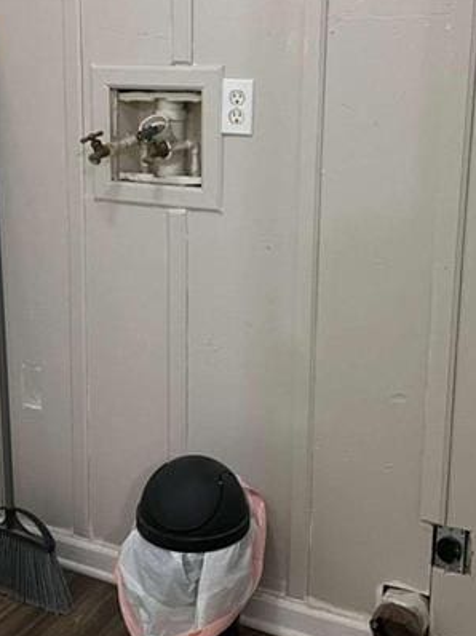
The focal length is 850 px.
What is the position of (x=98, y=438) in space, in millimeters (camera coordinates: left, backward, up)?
(344, -2118, -294)

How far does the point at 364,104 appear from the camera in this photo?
163 cm

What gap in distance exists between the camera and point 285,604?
1.99 metres

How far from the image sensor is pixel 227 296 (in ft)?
6.12

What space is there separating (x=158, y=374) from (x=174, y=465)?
26 centimetres

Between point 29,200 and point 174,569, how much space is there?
3.00 feet

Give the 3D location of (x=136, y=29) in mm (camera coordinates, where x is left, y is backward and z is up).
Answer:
(219, -1793, 624)

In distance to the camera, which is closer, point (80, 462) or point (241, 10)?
point (241, 10)

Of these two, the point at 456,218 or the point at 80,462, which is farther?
the point at 80,462

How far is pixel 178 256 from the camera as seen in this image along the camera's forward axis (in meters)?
1.89

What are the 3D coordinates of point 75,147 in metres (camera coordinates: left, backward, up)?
(0.38, -1.94, 0.39)

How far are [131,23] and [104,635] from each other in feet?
4.52

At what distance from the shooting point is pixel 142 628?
1.79m

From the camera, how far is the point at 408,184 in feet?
5.37

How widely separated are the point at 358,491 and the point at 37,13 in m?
1.28

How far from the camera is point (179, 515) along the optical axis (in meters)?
1.72

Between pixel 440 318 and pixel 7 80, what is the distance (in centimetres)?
113

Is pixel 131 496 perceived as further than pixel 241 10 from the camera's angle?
Yes

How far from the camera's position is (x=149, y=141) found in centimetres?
180

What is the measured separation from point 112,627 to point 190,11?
4.58 feet

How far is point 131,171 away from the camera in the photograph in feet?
6.27
